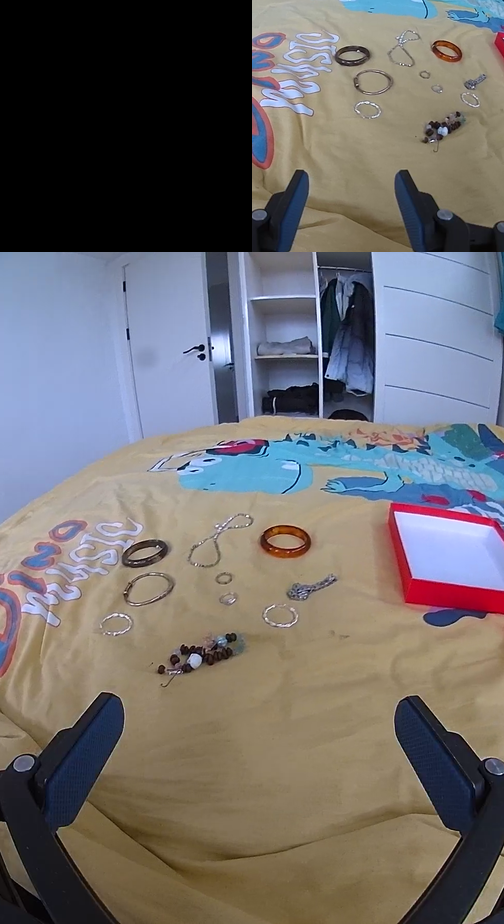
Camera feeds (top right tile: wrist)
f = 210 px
Q1. What's the range from the camera to the surface at <312, 228>?
(A) 96 mm (B) 136 mm (C) 194 mm
A1. C

Q2. I wonder if the surface at <431, 200> is further away from the camera than the yellow bedspread at <355, 162>.
(A) Yes (B) No
A2. B

Q3. Please determine whether the surface at <383, 249> is closer to the camera than the surface at <497, 115>.
(A) No (B) Yes
A3. B

Q4. Is distance camera to the surface at <294, 41> smaller than 1000 mm?
(A) No (B) Yes
A4. B

